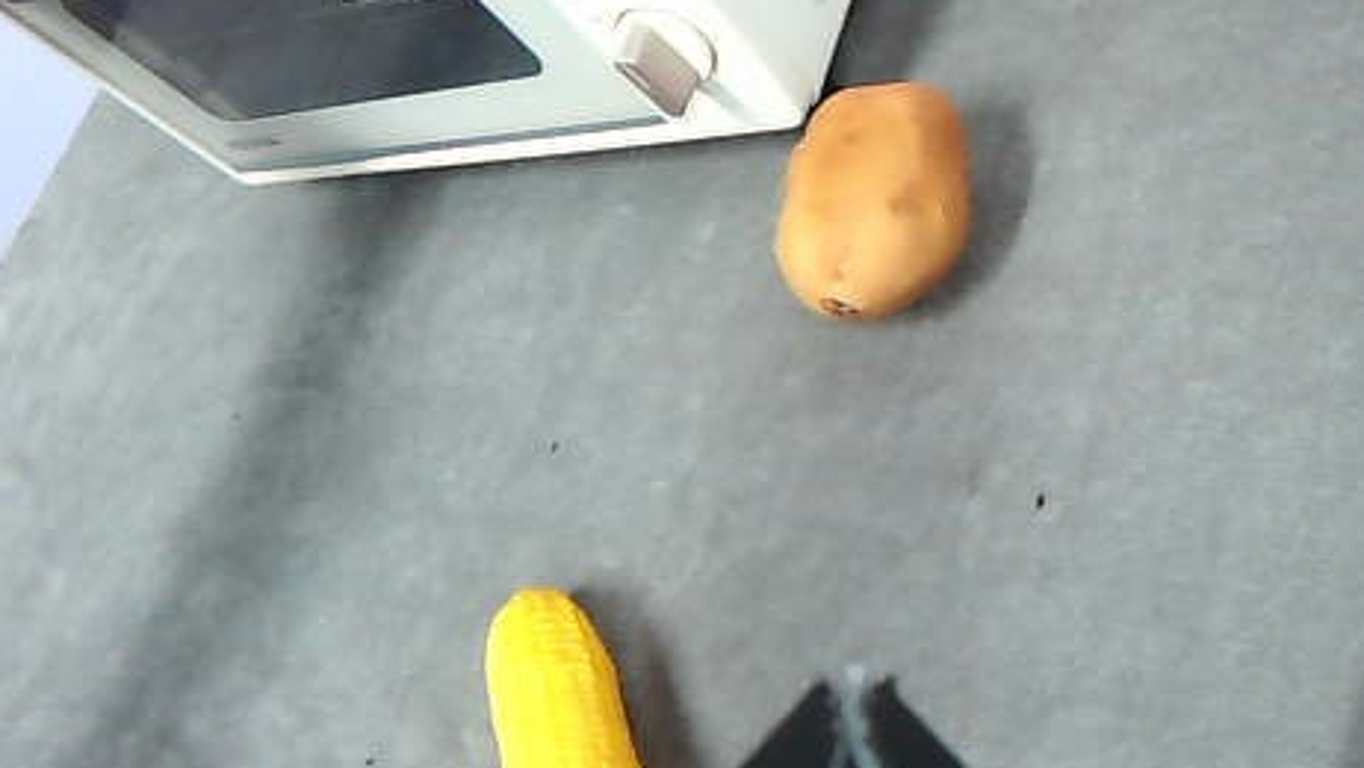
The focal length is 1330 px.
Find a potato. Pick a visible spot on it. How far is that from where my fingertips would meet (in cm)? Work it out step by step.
Where the fingertips would meet: at (860, 710), depth ≈ 13.4 cm
Potato: at (875, 214), depth ≈ 42.8 cm
Forward = object depth - fingertip depth = 42.8 - 13.4 = 29.4 cm
Right of the fingertips ≈ 0.4 cm
Down from the fingertips ≈ -10.3 cm
Distance = √(forward² + right² + down²) = √(29.4² + 0.4² + (-10.3)²) = 31.2 cm
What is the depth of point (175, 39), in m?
0.576
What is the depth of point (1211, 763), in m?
0.353
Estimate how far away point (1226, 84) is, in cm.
44.6
